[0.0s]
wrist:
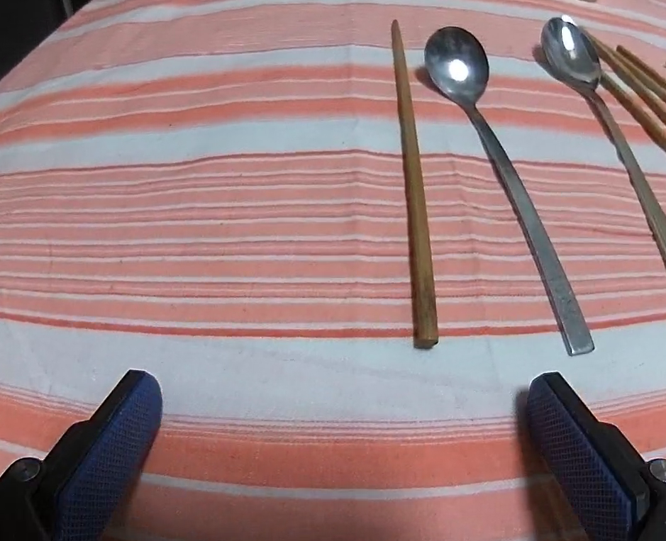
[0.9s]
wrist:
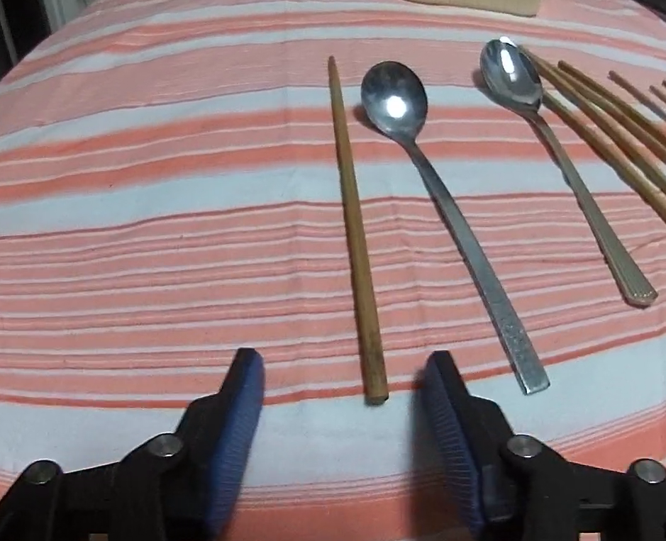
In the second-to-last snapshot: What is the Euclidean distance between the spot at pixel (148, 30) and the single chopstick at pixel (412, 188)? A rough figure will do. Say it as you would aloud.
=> Twenty-five centimetres.
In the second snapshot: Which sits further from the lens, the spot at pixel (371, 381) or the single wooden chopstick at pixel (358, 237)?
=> The single wooden chopstick at pixel (358, 237).
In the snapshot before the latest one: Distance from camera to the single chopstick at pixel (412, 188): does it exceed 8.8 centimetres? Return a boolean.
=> True
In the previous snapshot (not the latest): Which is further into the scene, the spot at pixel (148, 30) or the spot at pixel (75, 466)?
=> The spot at pixel (148, 30).
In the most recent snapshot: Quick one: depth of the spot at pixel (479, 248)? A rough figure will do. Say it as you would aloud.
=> Sixteen centimetres.
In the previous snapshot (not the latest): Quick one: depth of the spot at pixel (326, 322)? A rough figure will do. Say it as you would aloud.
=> Thirteen centimetres.
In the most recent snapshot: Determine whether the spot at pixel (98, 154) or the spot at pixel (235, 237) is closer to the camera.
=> The spot at pixel (235, 237).
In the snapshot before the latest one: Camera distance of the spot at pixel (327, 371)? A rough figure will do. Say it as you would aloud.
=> Twelve centimetres.
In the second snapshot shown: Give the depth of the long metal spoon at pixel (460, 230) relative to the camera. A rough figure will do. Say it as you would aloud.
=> Sixteen centimetres.
